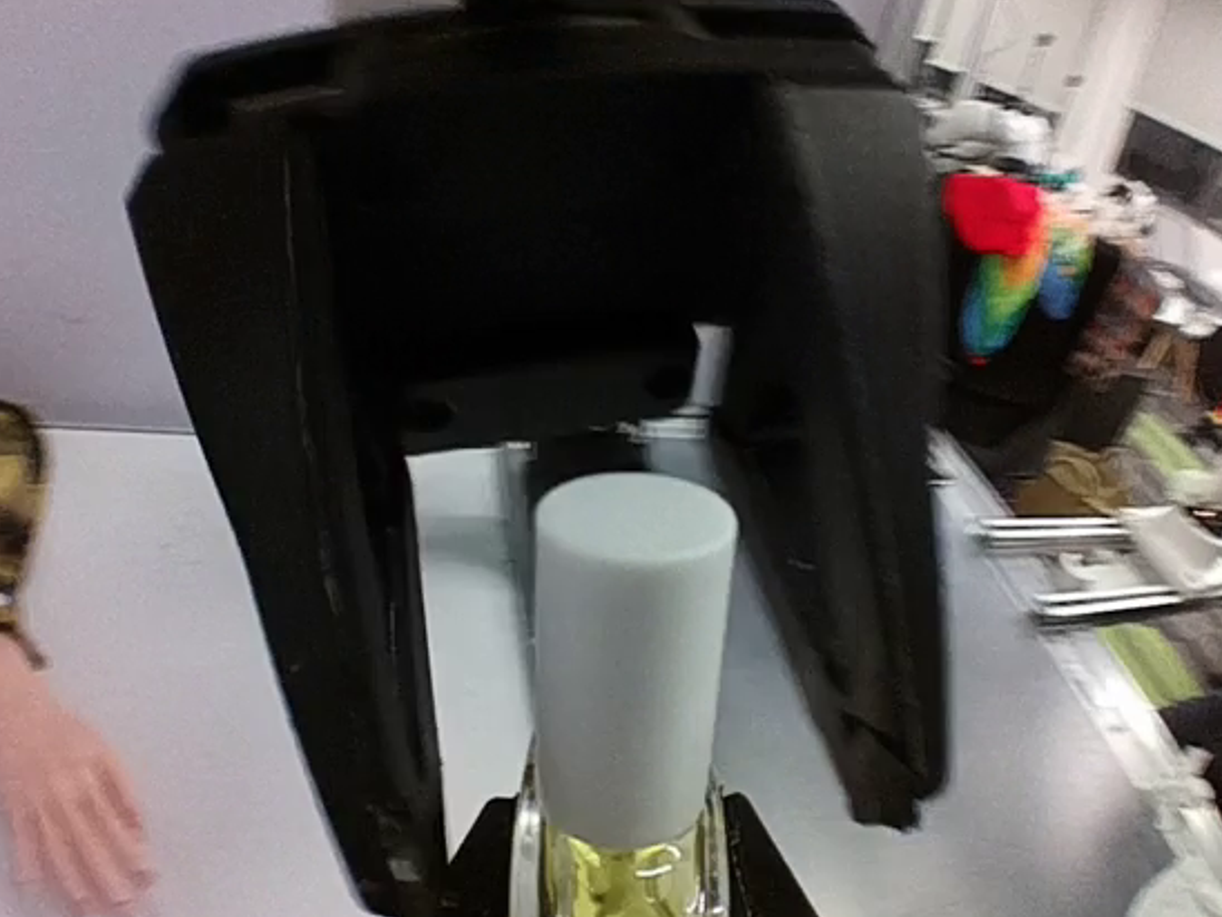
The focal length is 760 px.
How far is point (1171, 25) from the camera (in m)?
3.846
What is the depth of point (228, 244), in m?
0.062
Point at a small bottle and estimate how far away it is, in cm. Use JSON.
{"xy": [621, 831], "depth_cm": 6.7}
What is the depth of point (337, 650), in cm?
6.4
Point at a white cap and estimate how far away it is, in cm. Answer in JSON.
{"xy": [634, 545], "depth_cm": 5.9}
